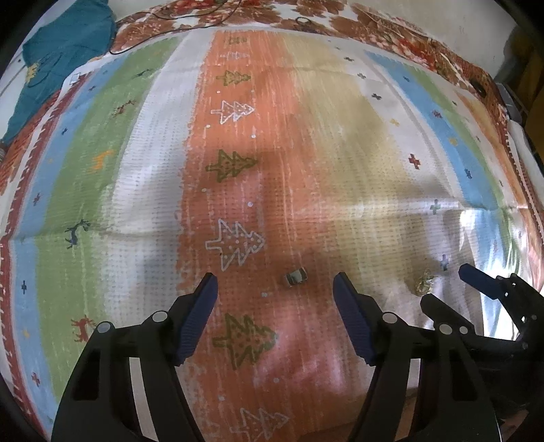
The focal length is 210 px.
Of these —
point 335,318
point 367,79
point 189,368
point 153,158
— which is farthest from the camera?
point 367,79

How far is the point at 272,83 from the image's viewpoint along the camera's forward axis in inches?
7.96

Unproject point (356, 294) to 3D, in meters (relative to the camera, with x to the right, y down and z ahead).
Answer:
(0.039, 0.033, 0.090)

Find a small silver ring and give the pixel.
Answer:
[295,277]

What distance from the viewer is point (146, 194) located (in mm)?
141

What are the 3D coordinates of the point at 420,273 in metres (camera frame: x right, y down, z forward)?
(0.123, 0.042, 0.143)

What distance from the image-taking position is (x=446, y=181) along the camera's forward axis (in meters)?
0.181

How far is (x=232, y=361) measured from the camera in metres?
0.109

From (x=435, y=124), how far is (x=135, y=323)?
16.92 inches

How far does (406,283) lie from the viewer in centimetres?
14.0

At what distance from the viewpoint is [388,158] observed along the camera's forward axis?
177mm

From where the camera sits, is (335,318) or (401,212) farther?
(401,212)

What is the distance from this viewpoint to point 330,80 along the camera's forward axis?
0.220 metres

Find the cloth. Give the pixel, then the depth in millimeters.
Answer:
[142,190], 141 millimeters

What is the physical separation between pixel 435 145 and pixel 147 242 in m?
0.334

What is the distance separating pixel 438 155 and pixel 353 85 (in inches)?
5.75

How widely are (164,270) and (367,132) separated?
0.221 meters

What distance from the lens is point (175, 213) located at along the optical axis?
140 mm

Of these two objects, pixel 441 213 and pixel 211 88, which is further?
pixel 211 88
